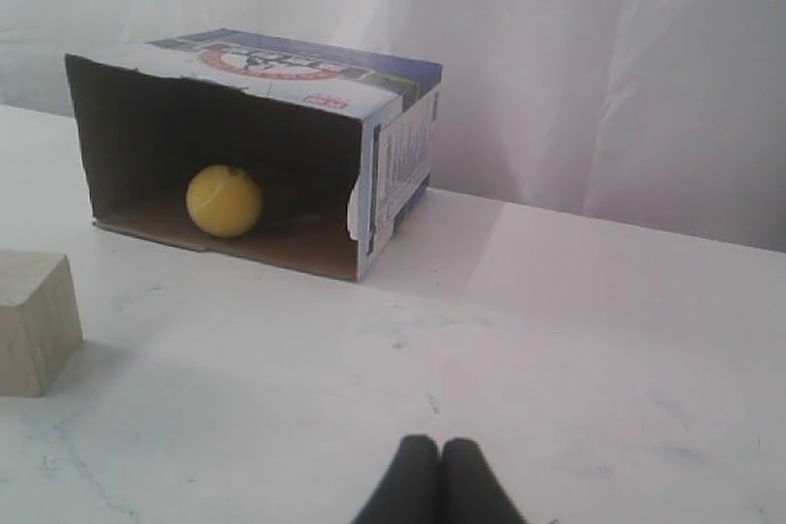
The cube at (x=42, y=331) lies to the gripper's left.
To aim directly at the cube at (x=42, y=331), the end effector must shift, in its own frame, down.
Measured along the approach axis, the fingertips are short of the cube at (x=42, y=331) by 26 cm.
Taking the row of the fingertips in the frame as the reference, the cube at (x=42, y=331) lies above it.
